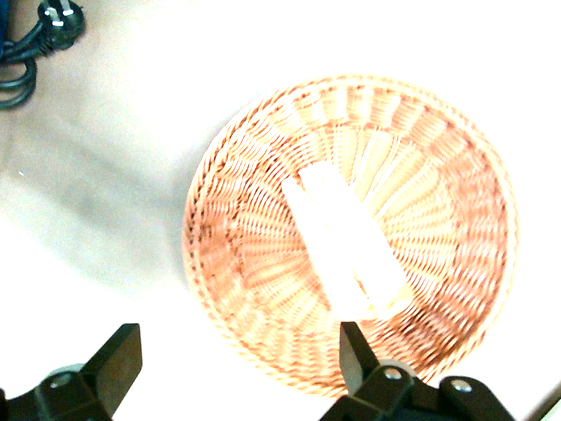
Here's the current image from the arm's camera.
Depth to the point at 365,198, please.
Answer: 32.5 cm.
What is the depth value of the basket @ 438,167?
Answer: 31.5 cm.
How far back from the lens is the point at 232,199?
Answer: 33.0 cm.
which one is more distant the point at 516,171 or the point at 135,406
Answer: The point at 135,406.
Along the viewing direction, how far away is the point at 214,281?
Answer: 32.2 cm.
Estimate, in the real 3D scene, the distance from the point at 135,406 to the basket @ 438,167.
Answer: 42.7 cm.
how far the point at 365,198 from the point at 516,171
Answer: 14.6 cm.
